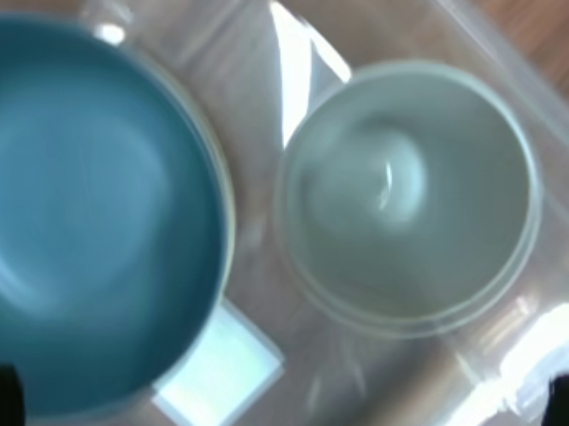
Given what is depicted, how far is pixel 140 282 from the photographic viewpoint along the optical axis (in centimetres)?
27.7

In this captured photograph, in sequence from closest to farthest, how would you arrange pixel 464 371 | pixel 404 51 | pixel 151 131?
pixel 151 131, pixel 404 51, pixel 464 371

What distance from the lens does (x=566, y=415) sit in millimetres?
89

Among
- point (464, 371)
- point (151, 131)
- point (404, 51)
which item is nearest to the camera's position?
point (151, 131)

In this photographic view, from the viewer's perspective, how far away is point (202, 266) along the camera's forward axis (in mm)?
251

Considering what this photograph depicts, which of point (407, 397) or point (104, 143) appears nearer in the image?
point (104, 143)

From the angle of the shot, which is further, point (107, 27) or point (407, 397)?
point (407, 397)

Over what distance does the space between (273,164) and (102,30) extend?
119 millimetres

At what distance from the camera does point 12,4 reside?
0.961 ft

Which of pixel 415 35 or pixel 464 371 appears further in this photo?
pixel 464 371

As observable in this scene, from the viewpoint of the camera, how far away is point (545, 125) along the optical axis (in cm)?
28.8

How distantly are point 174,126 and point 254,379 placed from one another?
0.156 m

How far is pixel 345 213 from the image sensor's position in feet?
0.978

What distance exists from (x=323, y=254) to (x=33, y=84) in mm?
173

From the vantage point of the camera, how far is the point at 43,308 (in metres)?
0.278

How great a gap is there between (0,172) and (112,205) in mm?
60

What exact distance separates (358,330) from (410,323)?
30 millimetres

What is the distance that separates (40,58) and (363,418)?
0.851 ft

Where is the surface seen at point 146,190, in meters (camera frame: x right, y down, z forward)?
(-0.071, -0.011, 0.274)

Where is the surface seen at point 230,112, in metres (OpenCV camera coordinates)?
(-0.030, -0.056, 0.294)

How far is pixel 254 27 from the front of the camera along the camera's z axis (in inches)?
11.27

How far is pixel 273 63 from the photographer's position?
28.9 centimetres

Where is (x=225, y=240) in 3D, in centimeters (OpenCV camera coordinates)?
(-2.5, 1.1, 22.6)
